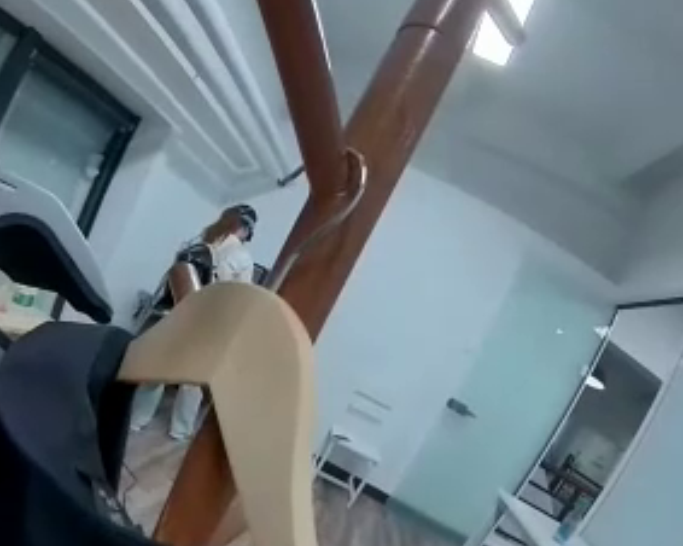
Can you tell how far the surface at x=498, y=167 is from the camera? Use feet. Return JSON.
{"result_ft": 10.3}

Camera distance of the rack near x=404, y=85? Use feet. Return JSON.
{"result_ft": 0.6}

